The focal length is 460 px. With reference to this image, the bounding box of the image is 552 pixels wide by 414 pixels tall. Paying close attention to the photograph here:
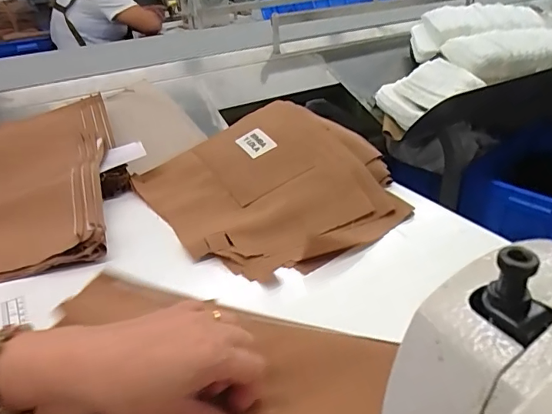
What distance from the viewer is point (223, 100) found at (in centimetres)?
104.4

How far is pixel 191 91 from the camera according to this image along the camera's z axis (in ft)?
3.32

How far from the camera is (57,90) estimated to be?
0.88 meters

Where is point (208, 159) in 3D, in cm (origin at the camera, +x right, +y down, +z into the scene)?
(-9.9, -6.9, 66.7)

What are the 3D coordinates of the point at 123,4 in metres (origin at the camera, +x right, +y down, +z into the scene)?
(-0.615, -0.820, 1.788)

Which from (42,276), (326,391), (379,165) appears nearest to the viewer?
(326,391)

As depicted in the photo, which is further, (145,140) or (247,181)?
(145,140)

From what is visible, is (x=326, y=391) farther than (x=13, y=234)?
No

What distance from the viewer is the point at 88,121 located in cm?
80.6

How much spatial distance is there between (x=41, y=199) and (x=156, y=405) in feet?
1.22

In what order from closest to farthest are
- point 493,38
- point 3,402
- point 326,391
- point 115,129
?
1. point 3,402
2. point 326,391
3. point 115,129
4. point 493,38

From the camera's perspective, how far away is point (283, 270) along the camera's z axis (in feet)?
1.65

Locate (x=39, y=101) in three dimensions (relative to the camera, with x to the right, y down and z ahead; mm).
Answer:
(-468, -209, 873)

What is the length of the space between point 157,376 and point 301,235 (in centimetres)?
27.2

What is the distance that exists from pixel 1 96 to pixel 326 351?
813mm

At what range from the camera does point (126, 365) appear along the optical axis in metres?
0.30

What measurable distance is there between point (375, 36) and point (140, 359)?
1.22 meters

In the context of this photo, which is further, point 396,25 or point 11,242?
point 396,25

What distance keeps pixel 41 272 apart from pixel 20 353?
0.22m

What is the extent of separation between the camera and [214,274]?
499mm

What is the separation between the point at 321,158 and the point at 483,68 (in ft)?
2.20

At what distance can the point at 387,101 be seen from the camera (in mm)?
1052

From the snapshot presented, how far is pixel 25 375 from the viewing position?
0.29 meters
